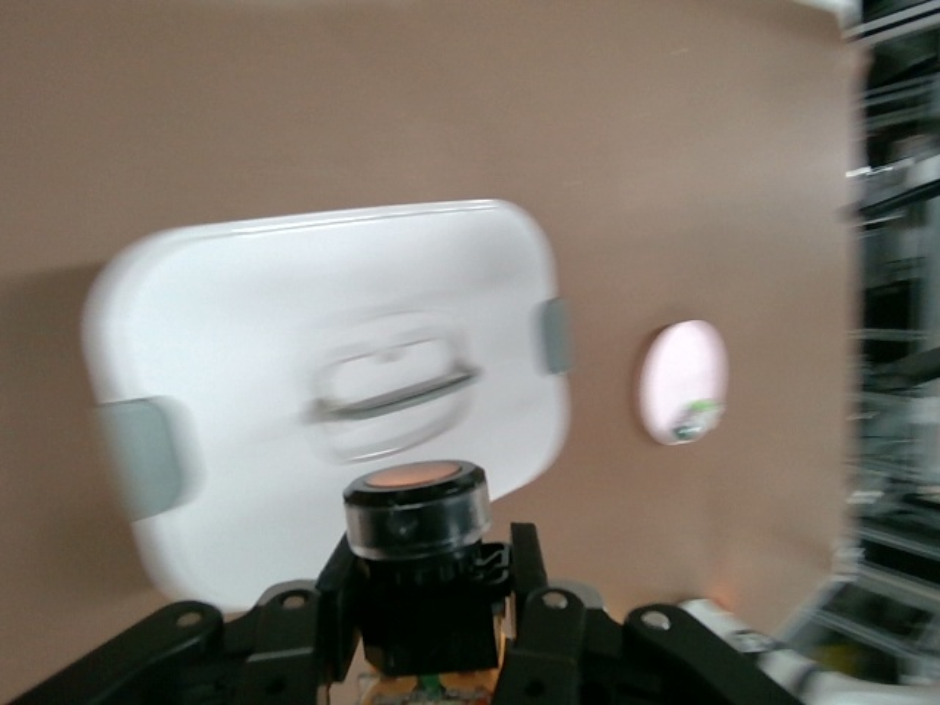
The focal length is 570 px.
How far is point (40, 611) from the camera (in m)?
0.414
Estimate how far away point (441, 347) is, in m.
0.420
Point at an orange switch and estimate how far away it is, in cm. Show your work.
Position in the image: (417, 507)
Endpoints: (345, 519), (490, 503)
Span in pixels = √((490 - 345)² + (519 - 503)²) = 146 px
Real span ≈ 3.4 cm
Depth = focal length × real span / span in pixels = 570 × 3.4 / 146 = 13.3 cm
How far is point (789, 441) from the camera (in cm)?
109.7
